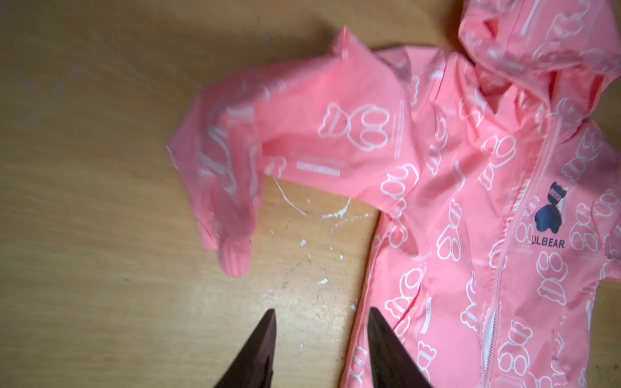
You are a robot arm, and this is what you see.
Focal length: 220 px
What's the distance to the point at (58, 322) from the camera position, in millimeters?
Looks like 181 millimeters.
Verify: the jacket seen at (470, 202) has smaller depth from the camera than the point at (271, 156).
no
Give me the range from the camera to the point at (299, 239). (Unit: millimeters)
Around 233 millimeters.
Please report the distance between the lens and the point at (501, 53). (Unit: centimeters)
Somewhere near 26 centimeters.
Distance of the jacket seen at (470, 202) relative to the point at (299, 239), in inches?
roughly 9 inches
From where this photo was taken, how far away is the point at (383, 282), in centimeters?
It's 23 centimeters away.
